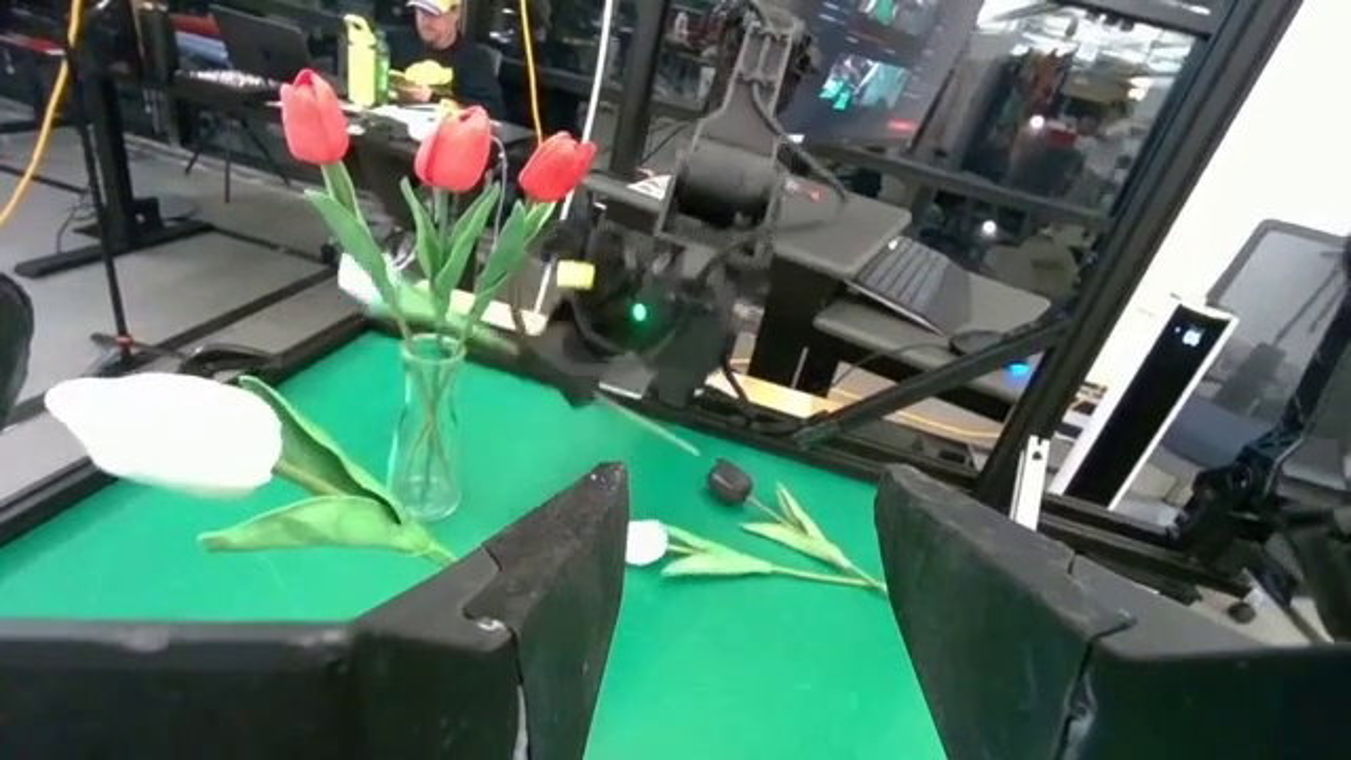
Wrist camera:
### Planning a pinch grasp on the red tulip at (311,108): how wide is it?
Approximately 0.03 m

